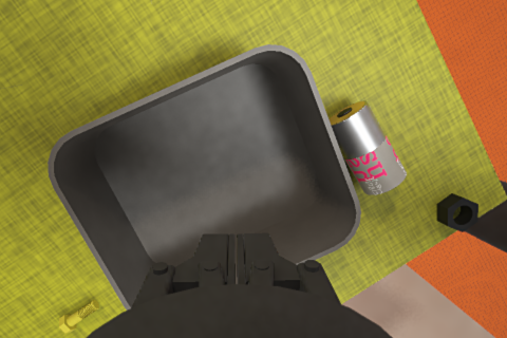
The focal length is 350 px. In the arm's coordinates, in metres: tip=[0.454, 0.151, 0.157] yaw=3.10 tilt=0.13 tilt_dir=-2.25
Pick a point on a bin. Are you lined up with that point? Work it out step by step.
Bin: at (208, 170)
Going straight down, the gripper lands at: (221, 176)
Gap right in the image ≈ -0.009 m
Gap up in the image ≈ 0.005 m
Image right, in the arm's axes = (cos(yaw), sin(yaw)) = (cos(3.10), sin(3.10)) = (-0.999, 0.042)
Image up, in the arm's axes = (-sin(yaw), cos(yaw)) = (-0.042, -0.999)
Move = gap right · image right + gap up · image up = -0.009 · (-0.999, 0.042) + 0.005 · (-0.042, -0.999) = (0.009, -0.005) m
New position = tip + move = (0.454, 0.151) + (0.009, -0.005) = (0.463, 0.146) m
Length of the move = √(0.009² + (-0.005)²) = 0.010 m
Lined up (within 0.02 m)? 0.010 < 0.02, so yes
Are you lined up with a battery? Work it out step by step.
Battery: at (367, 149)
Going straight down, the gripper lands at: (221, 176)
Gap right in the image ≈ 0.099 m
Gap up in the image ≈ 0.022 m
Image right, in the arm's axes = (cos(yaw), sin(yaw)) = (cos(3.10), sin(3.10)) = (-0.999, 0.042)
Image up, in the arm's axes = (-sin(yaw), cos(yaw)) = (-0.042, -0.999)
Move = gap right · image right + gap up · image up = 0.099 · (-0.999, 0.042) + 0.022 · (-0.042, -0.999) = (-0.100, -0.018) m
New position = tip + move = (0.454, 0.151) + (-0.100, -0.018) = (0.354, 0.133) m
Length of the move = √((-0.100)² + (-0.018)²) = 0.102 m
Lined up (within 0.02 m)? 0.102 ≥ 0.02, so no
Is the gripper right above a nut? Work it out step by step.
Nut: at (464, 216)
Going straight down, the gripper lands at: (221, 176)
Gap right in the image ≈ 0.198 m
Gap up in the image ≈ -0.040 m
Image right, in the arm's axes = (cos(yaw), sin(yaw)) = (cos(3.10), sin(3.10)) = (-0.999, 0.042)
Image up, in the arm's axes = (-sin(yaw), cos(yaw)) = (-0.042, -0.999)
Move = gap right · image right + gap up · image up = 0.198 · (-0.999, 0.042) + (-0.040) · (-0.042, -0.999) = (-0.196, 0.048) m
New position = tip + move = (0.454, 0.151) + (-0.196, 0.048) = (0.258, 0.199) m
Length of the move = √((-0.196)² + 0.048²) = 0.202 m
Lined up (within 0.02 m)? 0.202 ≥ 0.02, so no
